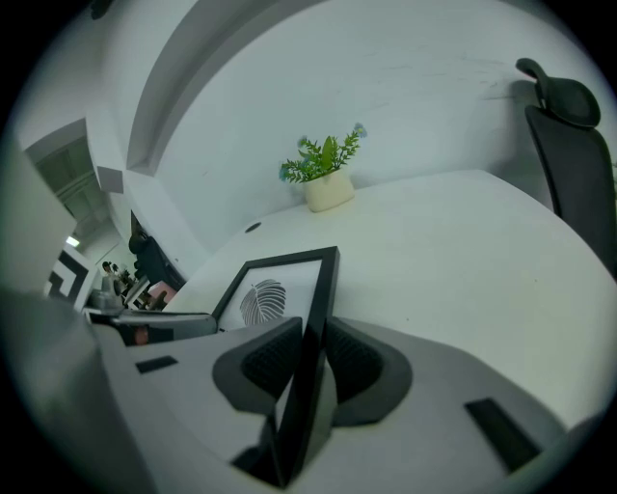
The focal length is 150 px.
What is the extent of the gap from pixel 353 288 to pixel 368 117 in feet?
1.35

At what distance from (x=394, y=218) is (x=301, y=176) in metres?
0.25

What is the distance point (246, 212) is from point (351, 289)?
59.2 cm

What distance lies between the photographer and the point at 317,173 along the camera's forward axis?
1.091 ft

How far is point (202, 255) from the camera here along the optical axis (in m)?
0.94

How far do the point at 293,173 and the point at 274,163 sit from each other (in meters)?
0.14

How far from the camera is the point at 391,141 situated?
307 mm

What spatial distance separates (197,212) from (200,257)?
38.9cm

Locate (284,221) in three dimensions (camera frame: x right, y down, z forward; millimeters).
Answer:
(-80, -69, 414)

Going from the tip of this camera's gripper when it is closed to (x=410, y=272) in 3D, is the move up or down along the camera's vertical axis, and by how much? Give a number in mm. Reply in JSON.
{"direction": "up", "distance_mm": 25}

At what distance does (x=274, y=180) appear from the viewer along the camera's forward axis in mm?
475

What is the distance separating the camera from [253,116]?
34.8 cm

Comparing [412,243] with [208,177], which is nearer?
[412,243]

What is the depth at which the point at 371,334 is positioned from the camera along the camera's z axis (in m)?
0.08

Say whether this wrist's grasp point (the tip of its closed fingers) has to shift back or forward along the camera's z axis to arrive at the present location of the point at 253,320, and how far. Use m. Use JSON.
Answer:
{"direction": "forward", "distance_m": 0.032}

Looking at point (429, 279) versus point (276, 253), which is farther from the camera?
point (276, 253)

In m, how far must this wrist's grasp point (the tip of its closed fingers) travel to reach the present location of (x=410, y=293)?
0.10

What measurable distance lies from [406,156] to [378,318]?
416 millimetres

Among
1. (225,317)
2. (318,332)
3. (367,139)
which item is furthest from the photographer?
(367,139)

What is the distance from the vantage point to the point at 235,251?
381 mm

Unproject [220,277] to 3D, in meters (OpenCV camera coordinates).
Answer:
(-0.208, 0.072, 0.292)

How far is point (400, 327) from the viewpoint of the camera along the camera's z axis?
0.10 metres

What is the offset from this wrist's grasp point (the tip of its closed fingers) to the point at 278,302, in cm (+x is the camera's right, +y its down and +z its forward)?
(-2.9, 0.7, 3.7)

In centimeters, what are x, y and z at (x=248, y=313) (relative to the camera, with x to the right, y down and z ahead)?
(-7.2, 7.6, 14.7)

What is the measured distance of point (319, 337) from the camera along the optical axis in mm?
108

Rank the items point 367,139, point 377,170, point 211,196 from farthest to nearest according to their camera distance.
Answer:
point 211,196 → point 377,170 → point 367,139

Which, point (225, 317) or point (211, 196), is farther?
point (211, 196)
